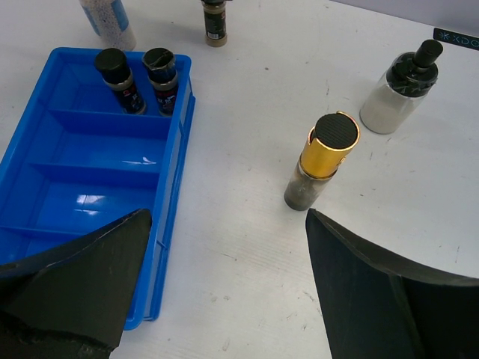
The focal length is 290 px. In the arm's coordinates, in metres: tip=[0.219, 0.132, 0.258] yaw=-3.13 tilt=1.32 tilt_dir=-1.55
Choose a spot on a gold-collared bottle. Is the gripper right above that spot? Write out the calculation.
Gold-collared bottle: at (324, 158)
Going straight down, the gripper lands at: (234, 278)
Error right in the image ≈ 0.084 m
Error up in the image ≈ 0.089 m
Image right, in the arm's axes = (cos(yaw), sin(yaw)) = (cos(-3.13), sin(-3.13)) = (-1.000, -0.012)
Image up, in the arm's axes = (-sin(yaw), cos(yaw)) = (0.012, -1.000)
Move = error right · image right + error up · image up = 0.084 · (-1.000, -0.012) + 0.089 · (0.012, -1.000) = (-0.083, -0.090) m
Target = tip + move = (0.219, 0.132) + (-0.083, -0.090) = (0.136, 0.042) m
Length of the move = √((-0.083)² + (-0.090)²) = 0.122 m
Lined up (within 0.02 m)? 0.122 ≥ 0.02, so no
